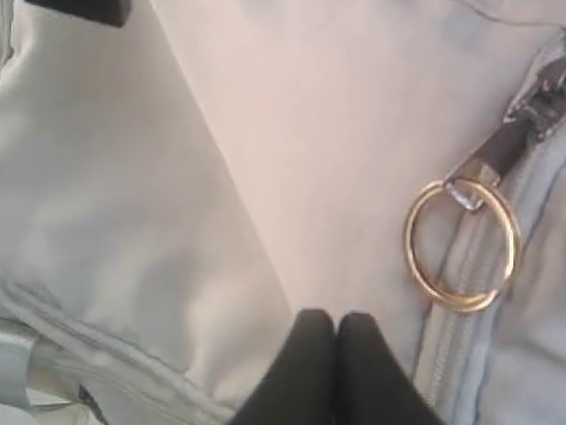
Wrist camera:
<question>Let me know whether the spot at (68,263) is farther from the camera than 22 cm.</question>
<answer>yes</answer>
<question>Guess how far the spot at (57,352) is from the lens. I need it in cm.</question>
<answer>~37.5 cm</answer>
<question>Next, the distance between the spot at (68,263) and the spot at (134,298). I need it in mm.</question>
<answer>~40 mm</answer>
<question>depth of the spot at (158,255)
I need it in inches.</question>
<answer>~14.0 in</answer>
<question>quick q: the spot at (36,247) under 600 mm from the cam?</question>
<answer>yes</answer>
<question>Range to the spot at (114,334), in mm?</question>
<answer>~356 mm</answer>
